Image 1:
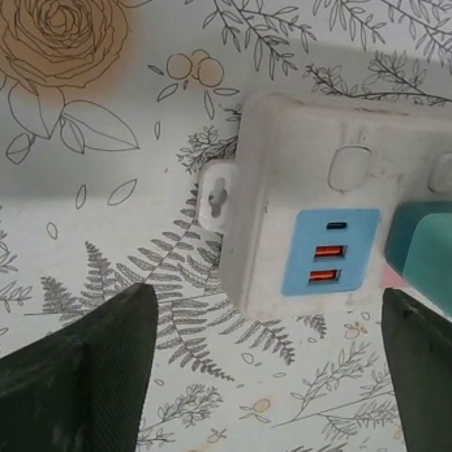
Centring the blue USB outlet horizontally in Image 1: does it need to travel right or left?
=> left
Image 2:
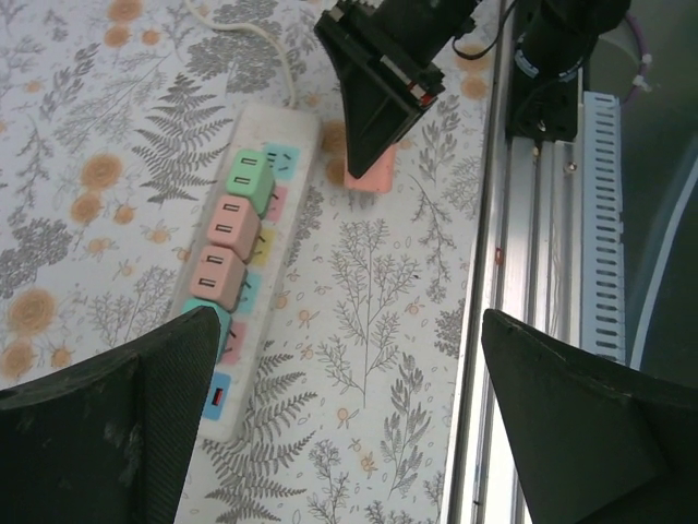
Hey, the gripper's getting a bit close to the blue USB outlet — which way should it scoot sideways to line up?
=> left
